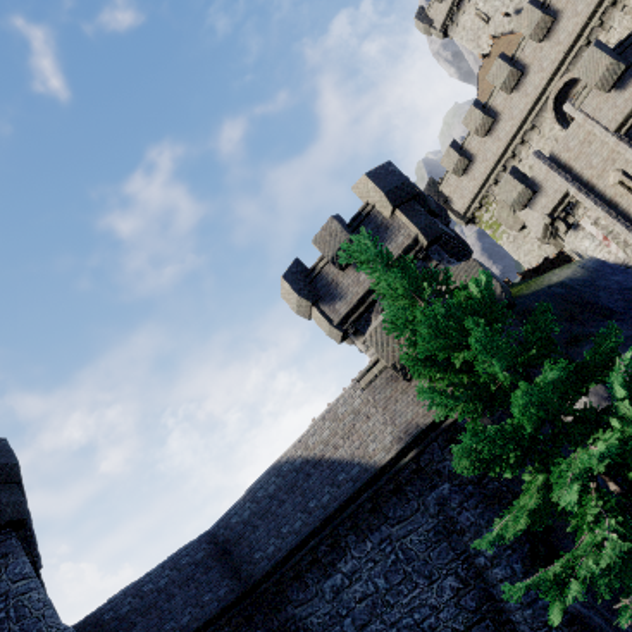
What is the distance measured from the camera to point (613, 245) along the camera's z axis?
29.2m

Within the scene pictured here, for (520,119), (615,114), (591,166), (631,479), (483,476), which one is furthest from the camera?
(520,119)

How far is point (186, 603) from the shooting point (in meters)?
18.4

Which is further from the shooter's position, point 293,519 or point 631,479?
point 293,519

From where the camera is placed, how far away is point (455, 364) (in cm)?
1172

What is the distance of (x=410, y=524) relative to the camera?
658 inches

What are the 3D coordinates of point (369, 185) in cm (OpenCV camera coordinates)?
(203, -492, 2161)

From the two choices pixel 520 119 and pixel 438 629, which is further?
pixel 520 119

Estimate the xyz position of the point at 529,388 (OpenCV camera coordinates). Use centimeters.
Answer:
(356, 124, 925)

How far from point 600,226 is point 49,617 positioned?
3016 centimetres

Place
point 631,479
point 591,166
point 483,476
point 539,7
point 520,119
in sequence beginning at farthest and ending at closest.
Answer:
point 520,119 > point 539,7 > point 591,166 > point 483,476 > point 631,479

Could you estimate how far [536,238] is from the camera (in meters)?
36.8

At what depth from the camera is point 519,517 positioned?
32.8ft

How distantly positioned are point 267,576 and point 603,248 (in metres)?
23.9

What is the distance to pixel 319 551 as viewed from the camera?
18.2 m

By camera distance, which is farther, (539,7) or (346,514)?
(539,7)

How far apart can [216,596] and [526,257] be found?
29.3 m

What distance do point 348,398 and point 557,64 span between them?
25.6 meters

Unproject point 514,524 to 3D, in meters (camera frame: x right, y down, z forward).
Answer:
(3.67, 3.90, 10.09)

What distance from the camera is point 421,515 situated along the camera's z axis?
16.6m

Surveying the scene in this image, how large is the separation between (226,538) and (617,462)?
48.0ft

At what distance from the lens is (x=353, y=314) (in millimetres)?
22294

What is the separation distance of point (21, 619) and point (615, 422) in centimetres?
1706
